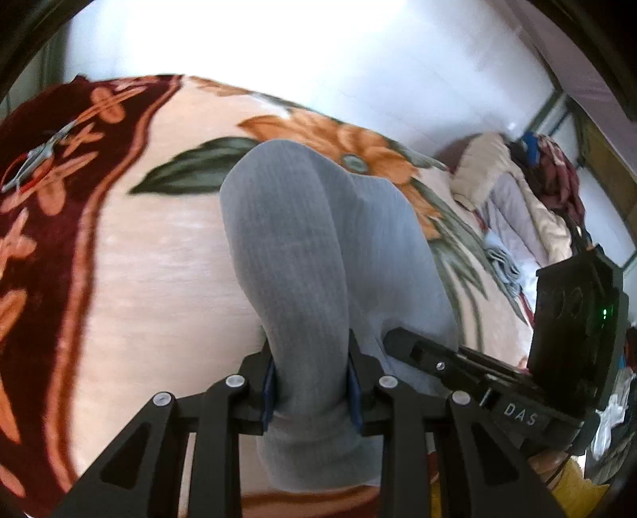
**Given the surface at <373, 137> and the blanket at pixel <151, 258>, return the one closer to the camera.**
the blanket at pixel <151, 258>

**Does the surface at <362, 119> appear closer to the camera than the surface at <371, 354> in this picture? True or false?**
false

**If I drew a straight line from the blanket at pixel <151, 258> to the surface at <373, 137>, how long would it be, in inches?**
about 25.1 inches

